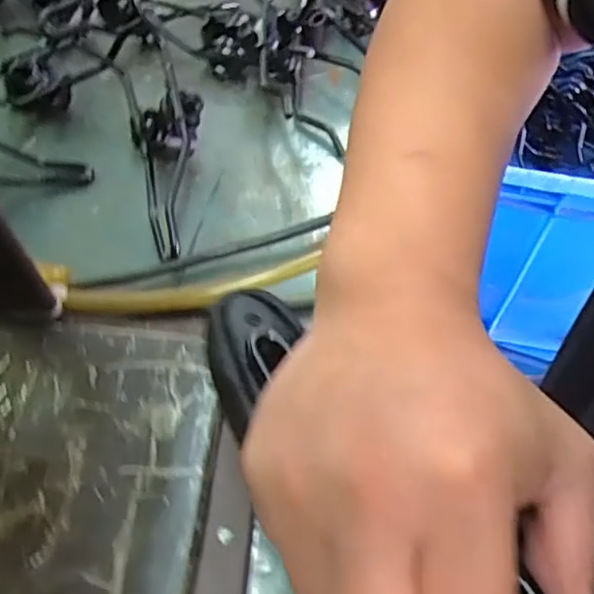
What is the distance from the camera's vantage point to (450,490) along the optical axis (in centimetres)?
15.7

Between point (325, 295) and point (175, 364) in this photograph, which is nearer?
point (325, 295)

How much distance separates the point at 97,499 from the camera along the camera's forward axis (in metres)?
0.337

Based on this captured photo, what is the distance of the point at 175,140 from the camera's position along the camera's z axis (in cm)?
47.0

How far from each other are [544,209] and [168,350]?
342mm

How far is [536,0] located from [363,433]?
20.3 cm

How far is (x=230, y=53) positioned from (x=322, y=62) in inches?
3.16

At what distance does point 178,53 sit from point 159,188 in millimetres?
131

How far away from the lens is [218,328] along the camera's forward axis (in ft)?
0.904

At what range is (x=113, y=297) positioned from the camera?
1.366ft

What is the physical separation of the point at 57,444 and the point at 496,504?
0.270 m

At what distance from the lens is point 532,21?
262 millimetres

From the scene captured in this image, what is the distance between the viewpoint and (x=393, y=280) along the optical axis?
21.9cm

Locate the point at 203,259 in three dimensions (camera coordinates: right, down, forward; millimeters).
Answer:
(-66, -26, 436)

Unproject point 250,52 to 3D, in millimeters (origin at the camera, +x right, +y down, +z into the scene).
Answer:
(-37, -193, 490)

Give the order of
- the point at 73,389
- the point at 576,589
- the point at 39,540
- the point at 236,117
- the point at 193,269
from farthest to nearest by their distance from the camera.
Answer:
the point at 236,117 > the point at 193,269 > the point at 73,389 > the point at 39,540 > the point at 576,589

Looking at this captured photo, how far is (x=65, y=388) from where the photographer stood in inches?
14.48

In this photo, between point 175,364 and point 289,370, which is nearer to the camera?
point 289,370

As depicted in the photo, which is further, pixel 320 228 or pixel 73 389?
pixel 320 228

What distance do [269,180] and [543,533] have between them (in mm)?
345

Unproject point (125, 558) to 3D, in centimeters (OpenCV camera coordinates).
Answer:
(-8.9, 13.6, 32.2)

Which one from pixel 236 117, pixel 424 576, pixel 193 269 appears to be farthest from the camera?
pixel 236 117

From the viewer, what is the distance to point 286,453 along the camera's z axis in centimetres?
18.1
